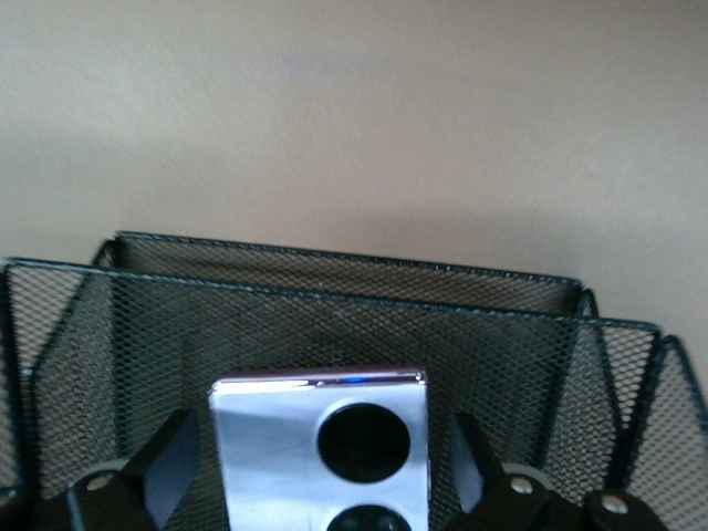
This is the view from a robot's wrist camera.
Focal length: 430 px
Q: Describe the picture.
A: A shiny silvery object with two dark circles, like a phone, is in front of a black mesh basket against a plain pale surface, with dark gripper fingers on either side.
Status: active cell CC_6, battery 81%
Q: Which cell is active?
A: CC_6
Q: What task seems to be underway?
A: A gripper seems to be picking up or placing a phone-like object at a mesh basket.
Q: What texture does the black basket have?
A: Wire mesh
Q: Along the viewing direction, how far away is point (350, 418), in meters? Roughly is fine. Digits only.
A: 0.14
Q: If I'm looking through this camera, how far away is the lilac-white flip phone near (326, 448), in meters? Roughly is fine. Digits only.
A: 0.15
